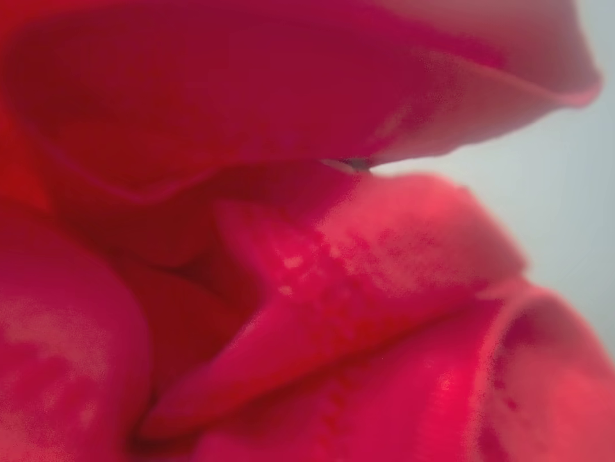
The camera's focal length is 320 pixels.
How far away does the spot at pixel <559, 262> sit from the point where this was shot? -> 57.8 centimeters
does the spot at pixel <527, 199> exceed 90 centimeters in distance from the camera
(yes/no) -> no
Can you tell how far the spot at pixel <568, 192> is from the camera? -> 54.9 centimeters
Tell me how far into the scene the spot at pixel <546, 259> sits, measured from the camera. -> 58.7 centimeters
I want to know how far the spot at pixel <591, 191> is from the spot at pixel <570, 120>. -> 12.8 centimeters
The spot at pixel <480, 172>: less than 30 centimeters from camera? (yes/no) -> no
